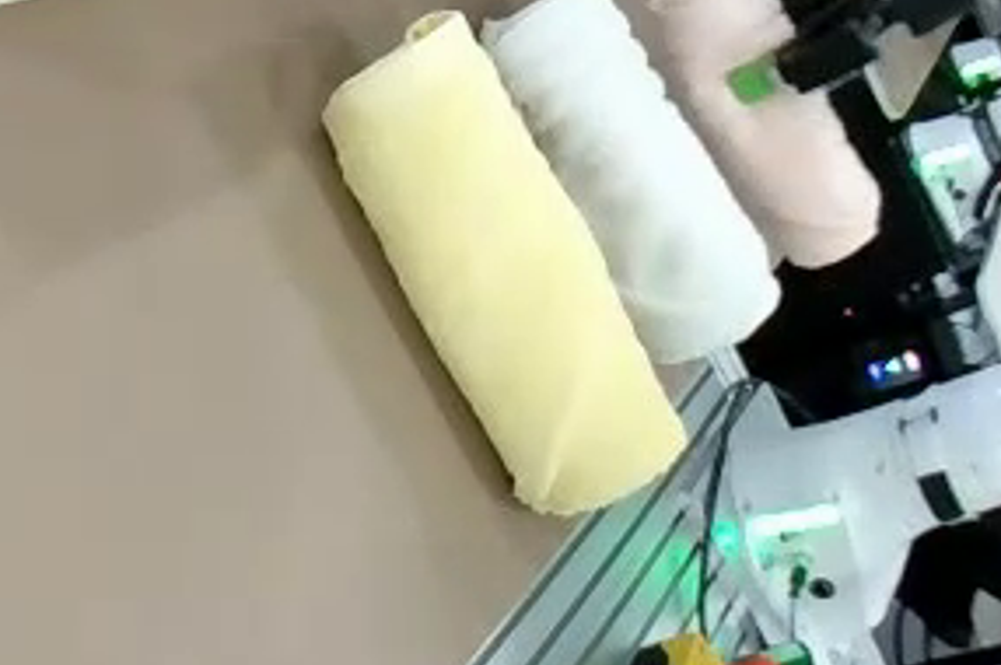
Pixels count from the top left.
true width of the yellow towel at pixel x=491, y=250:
8.0cm
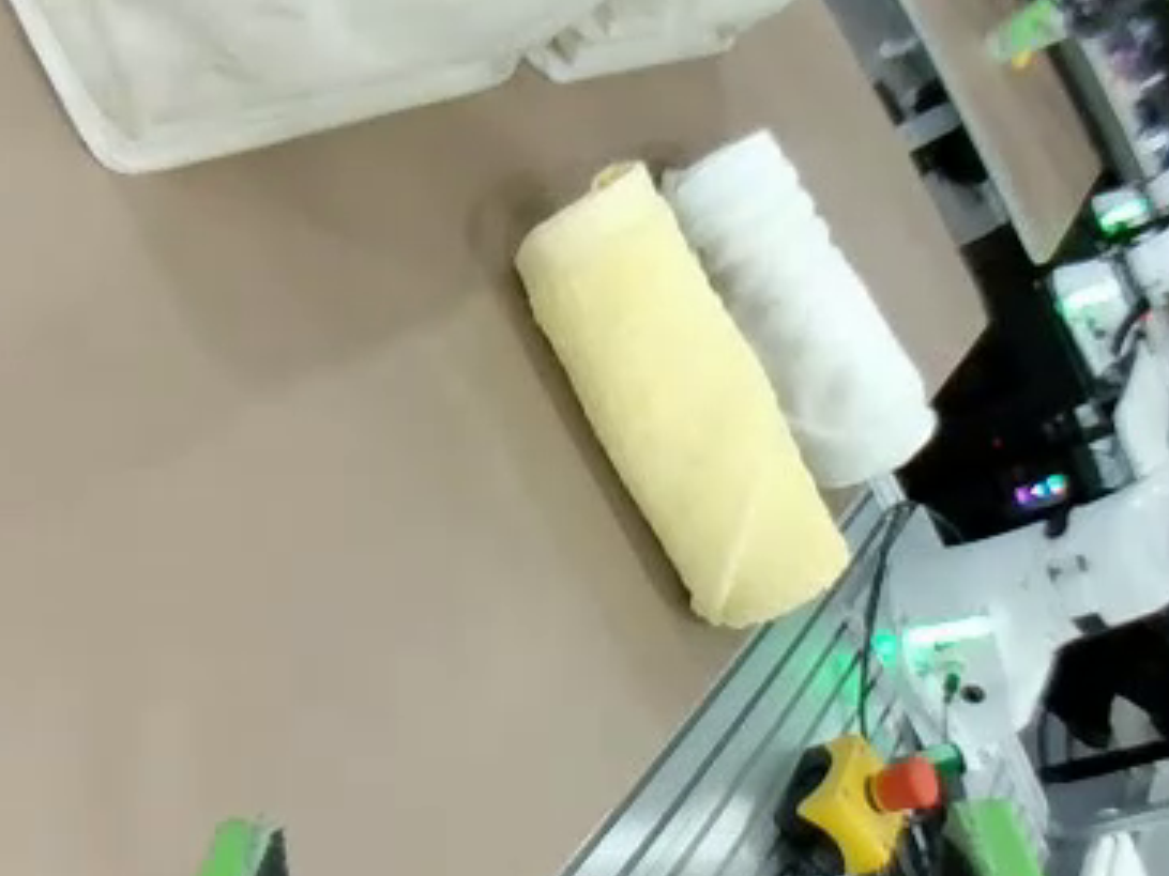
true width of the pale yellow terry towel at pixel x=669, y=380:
7.9cm
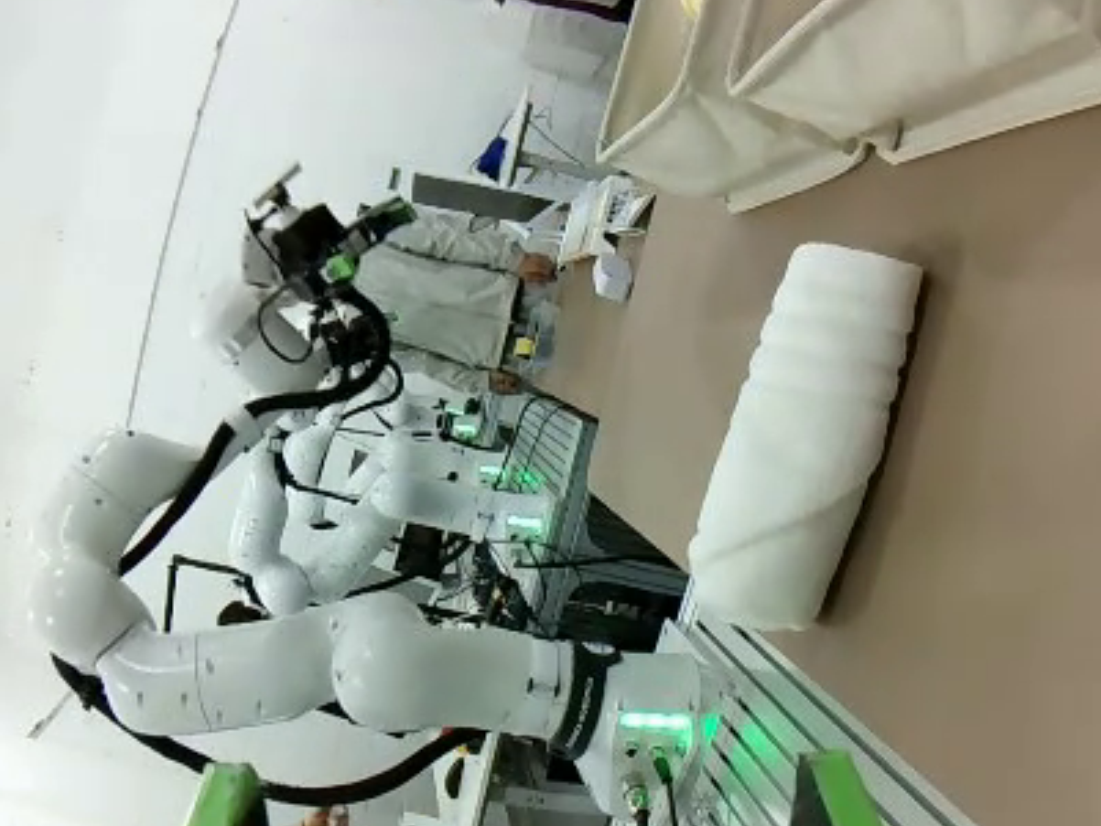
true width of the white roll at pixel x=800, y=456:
8.4cm
